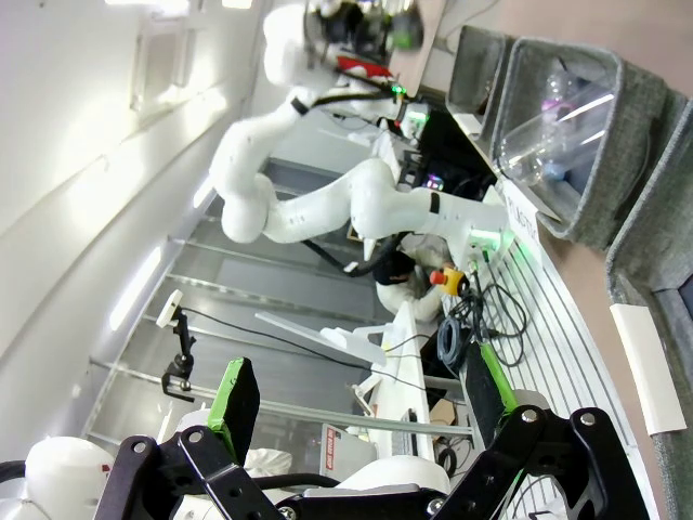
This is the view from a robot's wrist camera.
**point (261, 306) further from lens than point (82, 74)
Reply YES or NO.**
YES.

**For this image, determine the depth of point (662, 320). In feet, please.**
The depth is 1.0 feet.

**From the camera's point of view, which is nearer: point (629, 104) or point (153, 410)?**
It looks like point (629, 104) is nearer.

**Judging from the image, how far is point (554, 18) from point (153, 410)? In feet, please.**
That's roughly 11.4 feet.

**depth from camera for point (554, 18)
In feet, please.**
1.9 feet or so.

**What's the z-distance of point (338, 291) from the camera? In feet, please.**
It's about 15.6 feet away.

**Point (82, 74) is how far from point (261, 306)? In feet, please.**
Around 9.8 feet.

